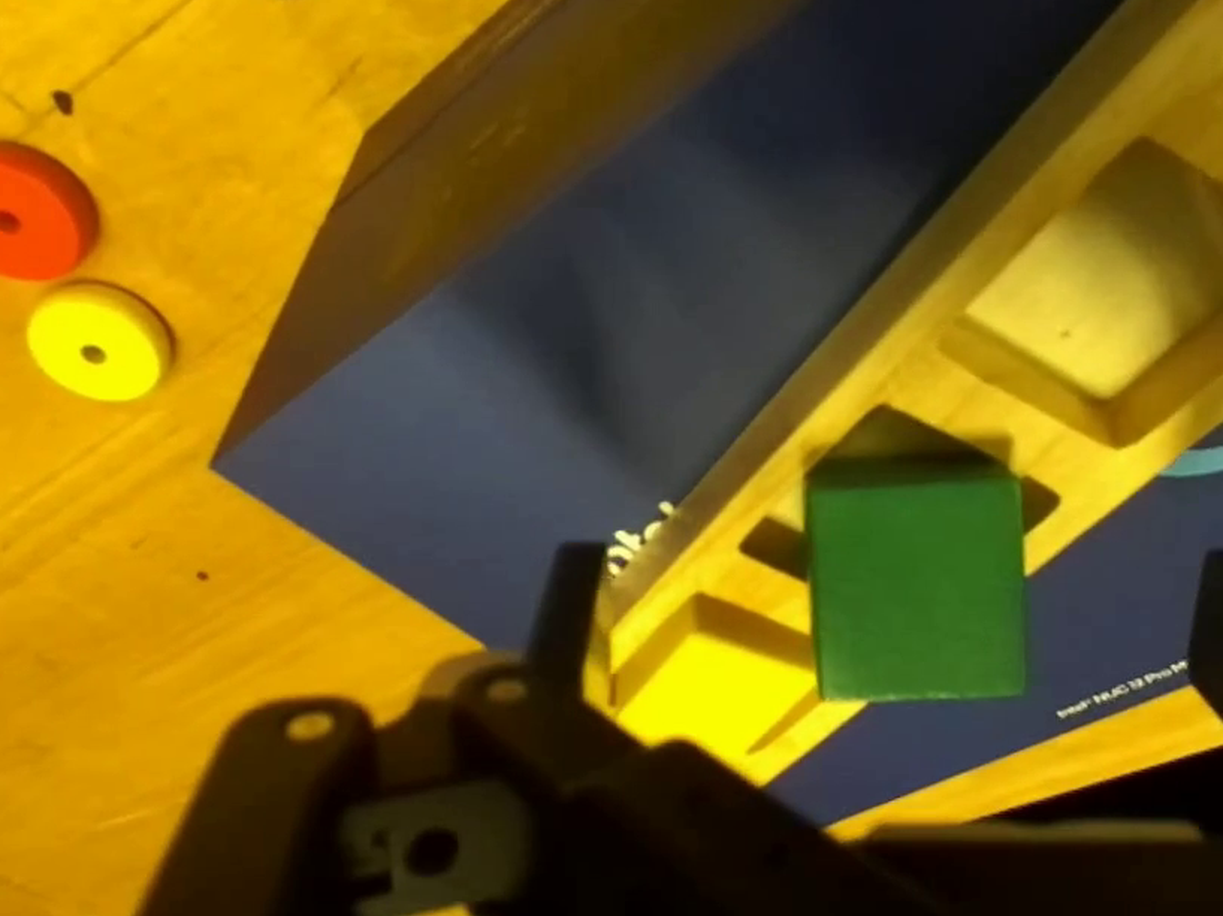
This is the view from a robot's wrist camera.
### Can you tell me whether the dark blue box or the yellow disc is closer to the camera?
The dark blue box.

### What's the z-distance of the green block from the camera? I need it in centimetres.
16.5 cm.

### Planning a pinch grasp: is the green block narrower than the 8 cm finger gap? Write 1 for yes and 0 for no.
1

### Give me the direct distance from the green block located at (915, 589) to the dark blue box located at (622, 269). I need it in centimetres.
6.5 cm.

